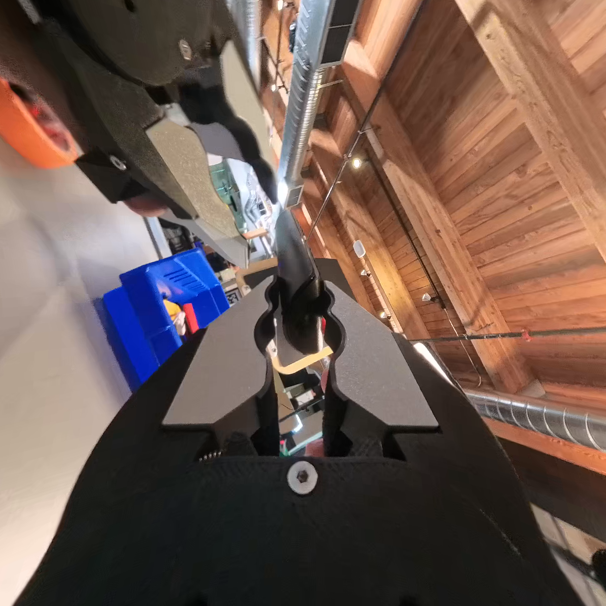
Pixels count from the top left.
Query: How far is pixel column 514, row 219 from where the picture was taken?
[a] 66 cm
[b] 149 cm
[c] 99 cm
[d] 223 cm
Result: [d] 223 cm
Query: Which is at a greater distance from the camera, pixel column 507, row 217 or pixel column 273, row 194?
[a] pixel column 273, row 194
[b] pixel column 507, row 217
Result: [b] pixel column 507, row 217
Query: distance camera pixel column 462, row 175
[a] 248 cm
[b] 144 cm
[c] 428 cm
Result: [a] 248 cm
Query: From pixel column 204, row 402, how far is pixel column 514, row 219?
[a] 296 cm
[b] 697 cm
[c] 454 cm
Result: [a] 296 cm
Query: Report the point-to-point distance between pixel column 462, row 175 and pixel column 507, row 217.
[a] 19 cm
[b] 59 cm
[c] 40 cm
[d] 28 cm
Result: [b] 59 cm
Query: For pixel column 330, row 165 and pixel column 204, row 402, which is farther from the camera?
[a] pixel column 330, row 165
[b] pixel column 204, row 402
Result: [a] pixel column 330, row 165
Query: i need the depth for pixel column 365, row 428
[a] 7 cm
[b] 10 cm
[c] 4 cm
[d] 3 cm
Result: [a] 7 cm
